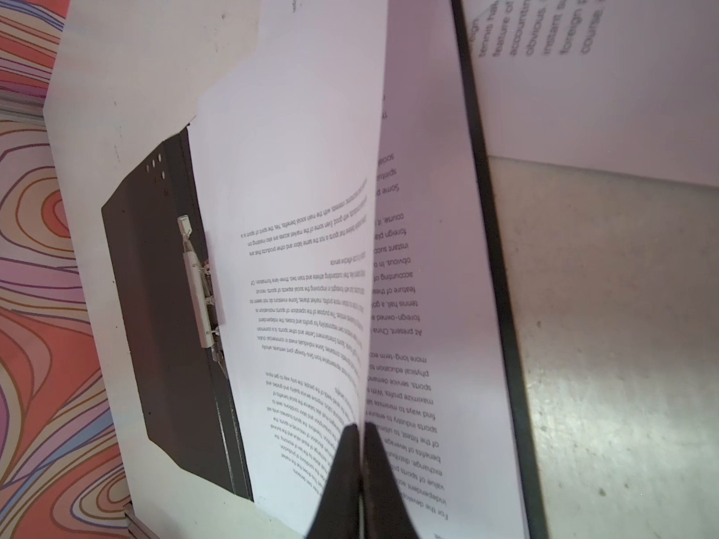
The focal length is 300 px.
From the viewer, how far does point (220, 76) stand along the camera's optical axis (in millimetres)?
216

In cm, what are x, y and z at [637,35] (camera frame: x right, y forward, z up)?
(8.4, 9.1, 6.6)

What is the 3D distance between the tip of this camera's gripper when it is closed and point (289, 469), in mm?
165

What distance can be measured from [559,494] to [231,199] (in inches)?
9.43

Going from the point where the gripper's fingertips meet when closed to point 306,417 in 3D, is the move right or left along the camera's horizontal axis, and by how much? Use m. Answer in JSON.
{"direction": "left", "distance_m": 0.033}

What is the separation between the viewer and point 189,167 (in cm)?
25.4

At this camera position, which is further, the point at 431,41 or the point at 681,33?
the point at 431,41

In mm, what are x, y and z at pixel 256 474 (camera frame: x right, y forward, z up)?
(-87, 254, -162)

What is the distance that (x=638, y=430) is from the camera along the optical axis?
10.4 centimetres

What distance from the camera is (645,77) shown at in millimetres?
92

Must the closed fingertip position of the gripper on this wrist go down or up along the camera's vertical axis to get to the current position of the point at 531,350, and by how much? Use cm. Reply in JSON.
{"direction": "up", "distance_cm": 2.0}

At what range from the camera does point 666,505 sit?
0.102 meters

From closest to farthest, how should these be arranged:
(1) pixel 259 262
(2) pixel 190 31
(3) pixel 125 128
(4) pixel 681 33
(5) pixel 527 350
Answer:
(4) pixel 681 33 < (5) pixel 527 350 < (1) pixel 259 262 < (2) pixel 190 31 < (3) pixel 125 128

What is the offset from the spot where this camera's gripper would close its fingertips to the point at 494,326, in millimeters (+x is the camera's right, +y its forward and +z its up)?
(58, 31, 28)

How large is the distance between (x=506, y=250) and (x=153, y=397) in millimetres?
440

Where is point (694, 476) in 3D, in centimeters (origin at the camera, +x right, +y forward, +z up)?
(10.7, 9.7, -6.2)

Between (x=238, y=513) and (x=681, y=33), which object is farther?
(x=238, y=513)

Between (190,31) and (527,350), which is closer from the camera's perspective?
(527,350)

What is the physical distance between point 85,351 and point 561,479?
2.482 ft

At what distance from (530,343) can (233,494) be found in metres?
0.311

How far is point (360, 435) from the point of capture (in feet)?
0.280

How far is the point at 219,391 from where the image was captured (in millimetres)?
273

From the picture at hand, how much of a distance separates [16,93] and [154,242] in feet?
1.772

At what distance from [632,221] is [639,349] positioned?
40 mm

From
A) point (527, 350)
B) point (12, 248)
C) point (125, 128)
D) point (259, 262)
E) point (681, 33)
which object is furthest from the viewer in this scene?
point (12, 248)

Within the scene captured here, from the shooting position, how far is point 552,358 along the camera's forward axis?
11.6 cm

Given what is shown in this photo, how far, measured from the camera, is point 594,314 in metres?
0.107
